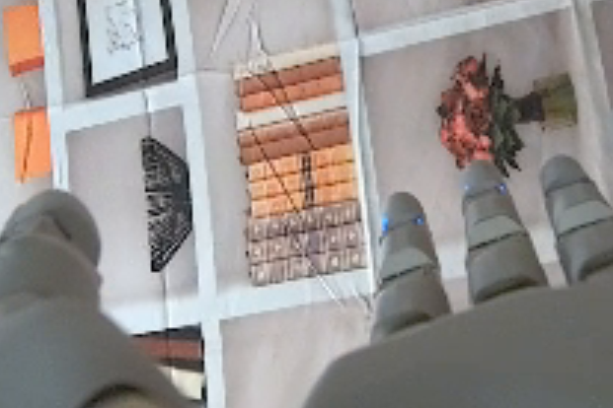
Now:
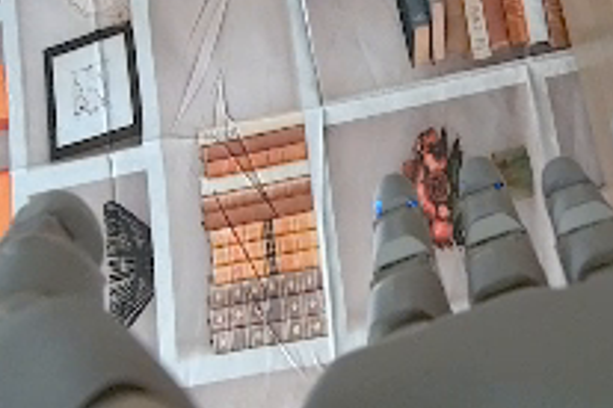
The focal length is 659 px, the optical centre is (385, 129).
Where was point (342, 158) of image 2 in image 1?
[378, 89]
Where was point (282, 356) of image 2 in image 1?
[321, 288]
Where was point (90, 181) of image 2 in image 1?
[127, 117]
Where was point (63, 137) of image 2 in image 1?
[99, 73]
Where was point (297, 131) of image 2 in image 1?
[333, 63]
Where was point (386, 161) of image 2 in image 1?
[424, 91]
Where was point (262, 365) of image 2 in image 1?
[300, 297]
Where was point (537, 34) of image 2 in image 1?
out of view
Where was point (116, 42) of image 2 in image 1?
out of view
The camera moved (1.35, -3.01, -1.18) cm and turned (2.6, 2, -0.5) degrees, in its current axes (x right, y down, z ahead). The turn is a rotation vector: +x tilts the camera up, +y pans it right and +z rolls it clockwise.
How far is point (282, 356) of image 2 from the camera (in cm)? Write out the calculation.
Match in image 1: (321, 288)
Lens distortion: small, but non-square pixels can throw off triangulation
Depth ~ 57.0 cm
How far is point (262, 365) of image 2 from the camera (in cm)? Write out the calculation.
Match in image 1: (300, 297)
Lens distortion: small, but non-square pixels can throw off triangulation
Depth ~ 57.1 cm
